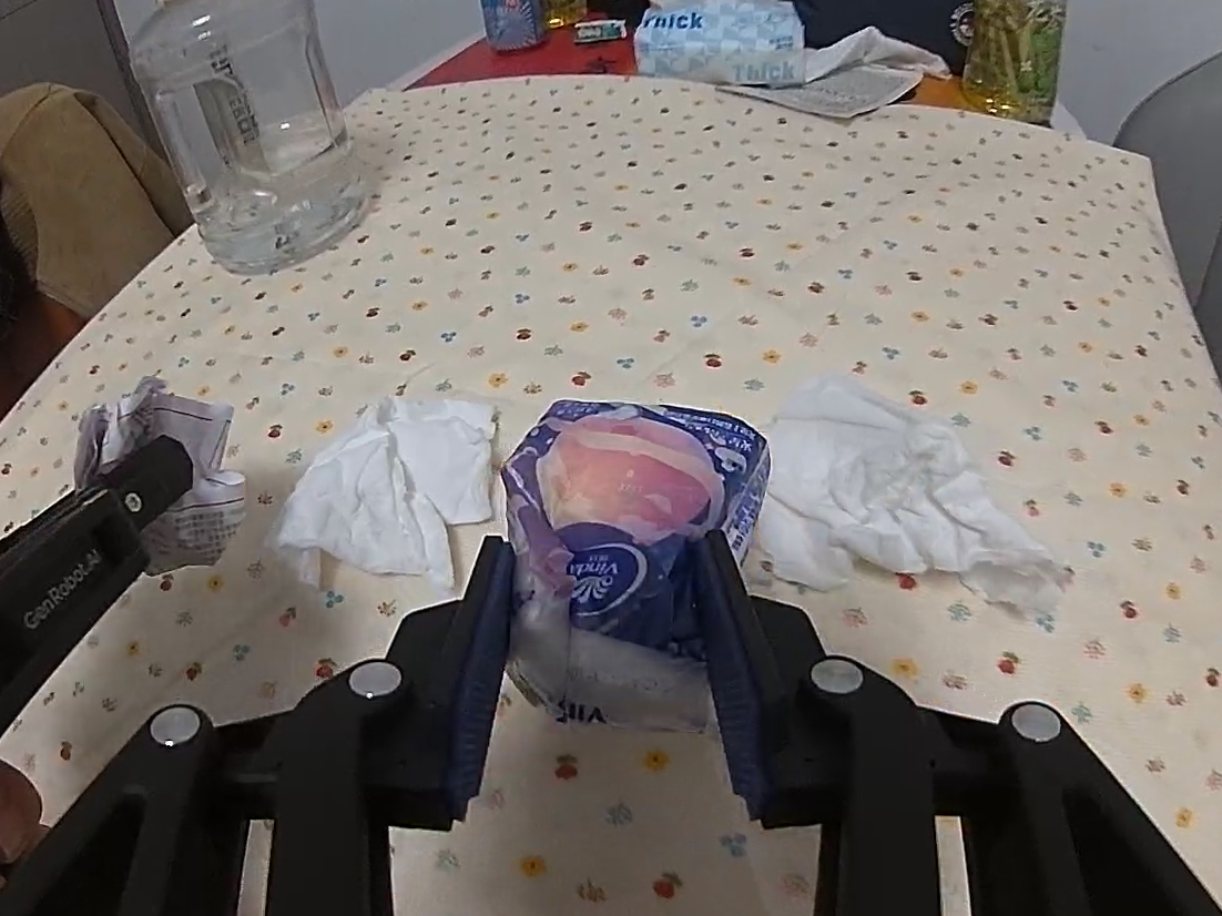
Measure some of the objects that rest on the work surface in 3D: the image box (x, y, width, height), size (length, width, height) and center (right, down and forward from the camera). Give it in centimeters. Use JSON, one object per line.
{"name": "crumpled white tissue", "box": [755, 375, 314, 240], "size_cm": [11.7, 5.9, 4.9], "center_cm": [8.6, 1.9, 20.2]}
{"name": "crumpled white tissue", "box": [273, 397, 224, 194], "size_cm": [9.4, 6.0, 2.4], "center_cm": [-7.6, 1.3, 24.3]}

